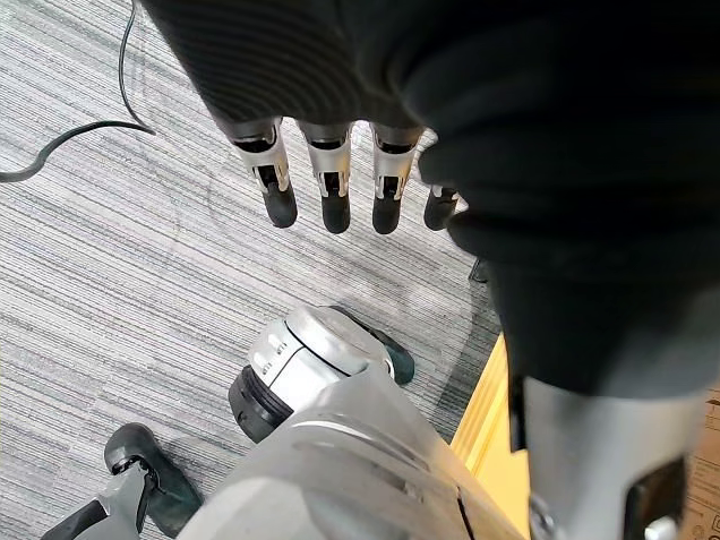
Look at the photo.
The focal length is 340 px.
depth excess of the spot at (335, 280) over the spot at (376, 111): 46.2 cm
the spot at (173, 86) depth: 54.8 cm
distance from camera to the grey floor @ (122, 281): 53.3 cm
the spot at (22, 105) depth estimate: 52.0 cm
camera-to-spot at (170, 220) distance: 54.0 cm
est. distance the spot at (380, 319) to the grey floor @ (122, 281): 40.3 cm
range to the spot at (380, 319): 54.8 cm
